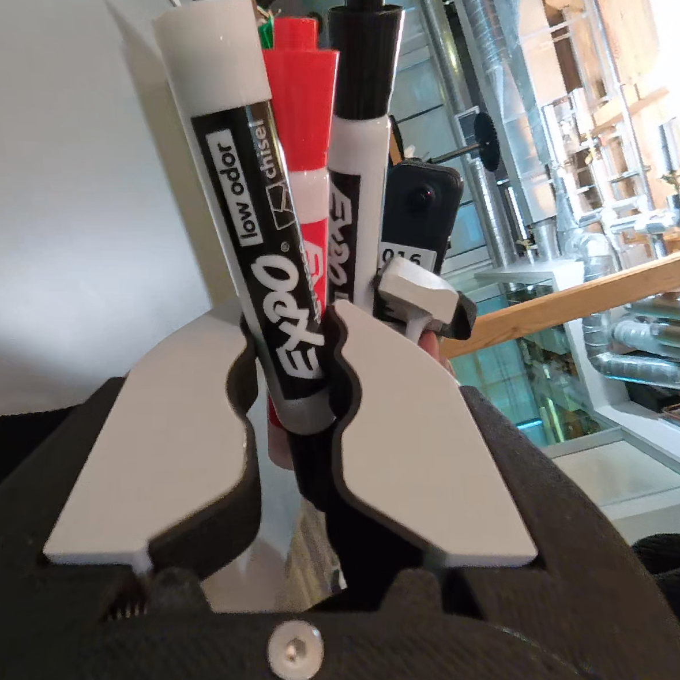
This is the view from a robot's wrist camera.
Is the point at x=214, y=163 nearer to the point the photo was taken from than the point at x=347, y=330?
[a] No [b] Yes
Answer: [b]
Estimate how far from the lens the point at x=616, y=228 is.
[a] 3.86 m [b] 2.25 m
Answer: [a]
The point at x=166, y=470 is how far from the camera?
[a] 0.07 m [b] 0.13 m
Answer: [a]
For this image, determine the depth of the point at x=662, y=375.
[a] 5.29 m [b] 3.56 m
Answer: [b]
The point at x=630, y=112 is how far from the camera?
[a] 3.84 m [b] 6.11 m [c] 9.72 m
Answer: [a]
does the point at x=619, y=56 sit further than 2.7 m away from the lens
[a] No [b] Yes
Answer: [b]
If you stretched a string from the point at x=214, y=163 straight to the point at x=616, y=228, how long would it be?
[a] 2.99 m [b] 6.59 m [c] 4.44 m
Answer: [c]
